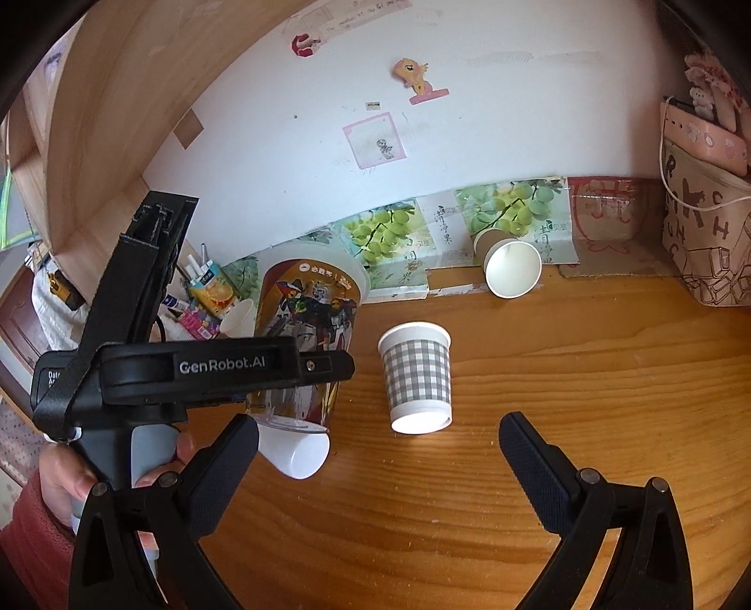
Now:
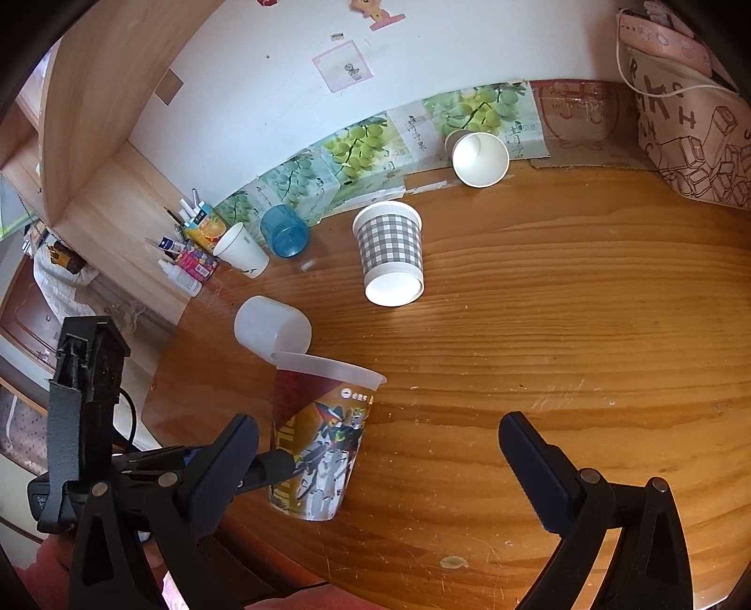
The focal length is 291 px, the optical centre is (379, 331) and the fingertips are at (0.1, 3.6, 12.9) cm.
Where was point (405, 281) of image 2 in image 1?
[434, 417]
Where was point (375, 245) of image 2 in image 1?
[406, 376]
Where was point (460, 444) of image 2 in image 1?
[477, 575]
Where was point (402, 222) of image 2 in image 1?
[434, 350]
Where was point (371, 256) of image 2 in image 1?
[402, 389]
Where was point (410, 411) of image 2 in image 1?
[431, 543]
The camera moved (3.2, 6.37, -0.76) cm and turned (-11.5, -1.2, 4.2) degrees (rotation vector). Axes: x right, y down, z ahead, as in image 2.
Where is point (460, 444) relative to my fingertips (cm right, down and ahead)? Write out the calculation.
Match in image 1: (477, 575)
Lens distortion: too large to triangulate
Depth ≈ 19.1 cm
Right of the camera ≈ 5.7 cm
Down from the camera ≈ 8.0 cm
From the fingertips = (right, down, depth) - fingertips = (5.7, 8.0, 19.1) - (0.1, 3.6, 12.9) = (5.6, 4.4, 6.2) cm
Would closing now pinch that exact spot? no
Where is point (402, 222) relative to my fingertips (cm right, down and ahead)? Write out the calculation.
Match in image 1: (434, 350)
Lens distortion: too large to triangulate
Depth ≈ 25.8 cm
Right of the camera ≈ 2.1 cm
Down from the camera ≈ -10.2 cm
From the fingertips = (right, down, depth) - fingertips = (2.1, -10.2, 25.8) - (0.1, 3.6, 12.9) = (2.0, -13.8, 12.9) cm
Would closing now pinch that exact spot? no
